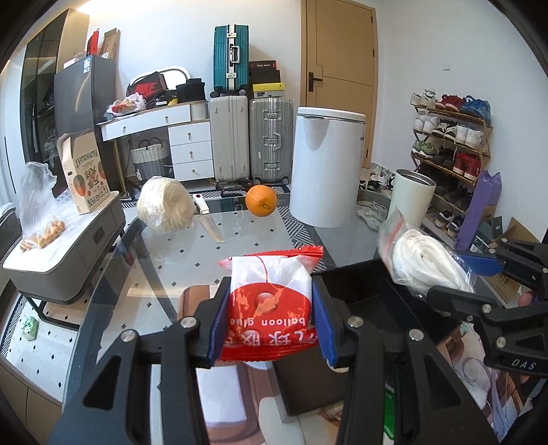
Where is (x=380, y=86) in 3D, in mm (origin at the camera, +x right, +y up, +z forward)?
(1240, 1631, 1791)

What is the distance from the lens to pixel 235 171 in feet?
5.52

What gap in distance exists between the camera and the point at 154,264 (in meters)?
0.30

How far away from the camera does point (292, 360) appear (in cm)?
18.1

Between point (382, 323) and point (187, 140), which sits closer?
point (382, 323)

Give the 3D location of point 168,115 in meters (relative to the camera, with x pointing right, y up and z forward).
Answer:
(-0.806, 0.869, 1.313)

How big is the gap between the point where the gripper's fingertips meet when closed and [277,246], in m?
0.22

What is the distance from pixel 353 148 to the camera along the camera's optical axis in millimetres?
336

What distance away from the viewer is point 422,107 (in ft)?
3.71

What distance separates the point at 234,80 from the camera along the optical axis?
1307 millimetres

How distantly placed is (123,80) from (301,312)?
2.48 meters

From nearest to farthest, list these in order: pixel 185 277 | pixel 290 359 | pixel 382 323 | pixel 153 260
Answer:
1. pixel 290 359
2. pixel 382 323
3. pixel 185 277
4. pixel 153 260

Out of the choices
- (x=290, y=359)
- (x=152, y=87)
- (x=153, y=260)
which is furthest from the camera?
(x=152, y=87)

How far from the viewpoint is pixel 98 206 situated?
0.69 m

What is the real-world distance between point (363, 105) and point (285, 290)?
8.366 feet

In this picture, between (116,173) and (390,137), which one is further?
(390,137)

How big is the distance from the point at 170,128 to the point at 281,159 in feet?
3.09

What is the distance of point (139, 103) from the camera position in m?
1.27

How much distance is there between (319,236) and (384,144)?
7.411 feet

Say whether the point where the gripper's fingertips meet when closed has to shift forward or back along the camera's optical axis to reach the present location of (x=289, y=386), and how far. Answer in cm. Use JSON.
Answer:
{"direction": "forward", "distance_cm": 2.7}

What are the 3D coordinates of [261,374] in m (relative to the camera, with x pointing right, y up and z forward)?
(-0.012, -0.145, 0.170)

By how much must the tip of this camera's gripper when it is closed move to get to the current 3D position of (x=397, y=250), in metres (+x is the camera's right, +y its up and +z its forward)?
(0.091, 0.018, 0.004)

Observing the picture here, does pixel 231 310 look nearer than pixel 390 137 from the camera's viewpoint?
Yes

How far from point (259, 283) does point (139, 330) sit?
0.685ft

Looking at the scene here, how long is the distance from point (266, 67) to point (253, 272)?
186.1 cm

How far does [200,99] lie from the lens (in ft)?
4.54

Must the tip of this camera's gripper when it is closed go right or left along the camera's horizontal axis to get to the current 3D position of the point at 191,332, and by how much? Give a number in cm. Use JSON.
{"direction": "left", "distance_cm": 3.2}
